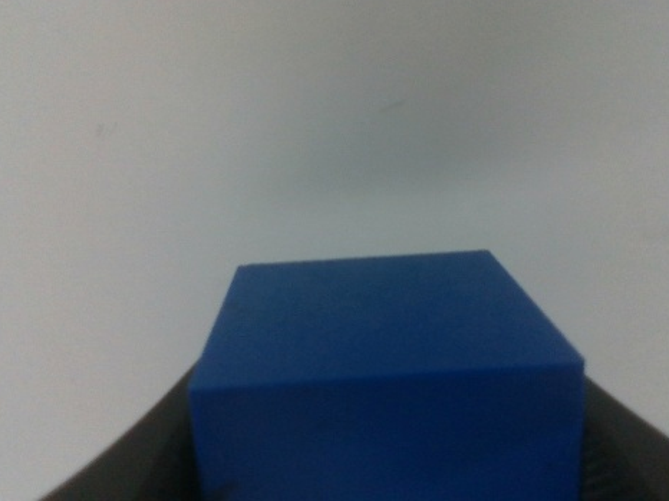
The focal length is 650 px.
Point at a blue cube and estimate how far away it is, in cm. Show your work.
Location: (386, 385)
Opposite edges: (193, 376), (582, 376)
Size in pixels = 582 - 193 = 389 px
Actual size ~ 5.6 cm
Depth = focal length * actual size / size in pixels = 650 * 5.6 / 389 = 9.4 cm
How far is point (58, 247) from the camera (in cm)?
19.1
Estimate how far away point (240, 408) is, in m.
0.091
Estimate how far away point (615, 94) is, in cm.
17.8
